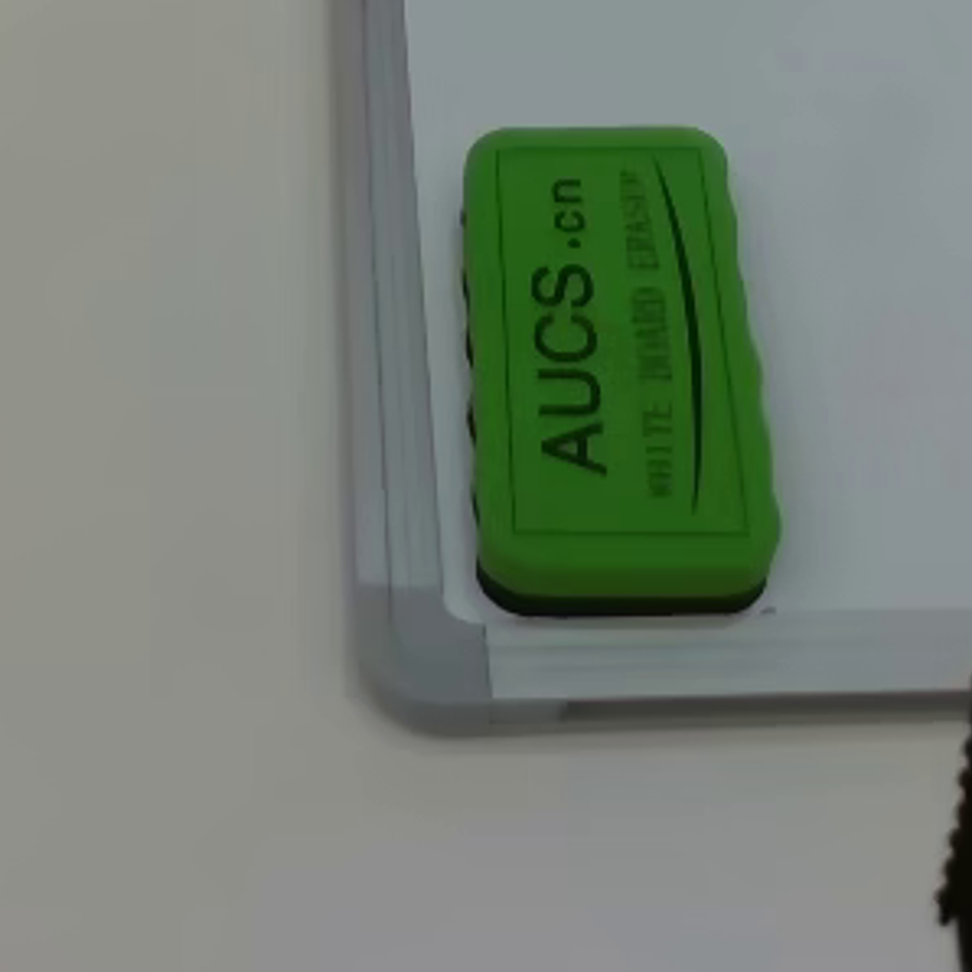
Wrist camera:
Width across the eraser, please. Report lengths in inches. Roughly is fine.
2 in
What's the distance from my viewpoint to the eraser?
Options: 42 in | 73 in | 14 in | 25 in
14 in
